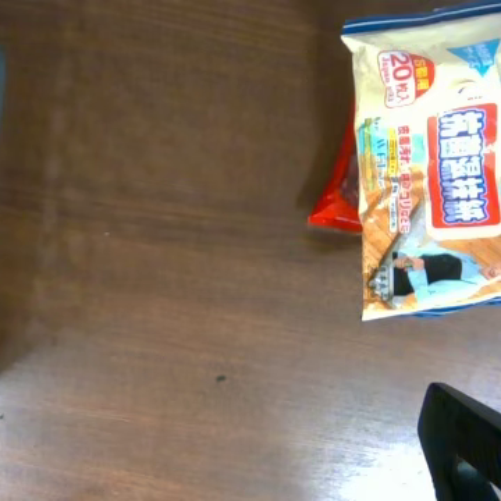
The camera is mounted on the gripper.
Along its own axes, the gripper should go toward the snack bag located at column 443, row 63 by one hundred sixty millimetres right and fifty-four millimetres up.
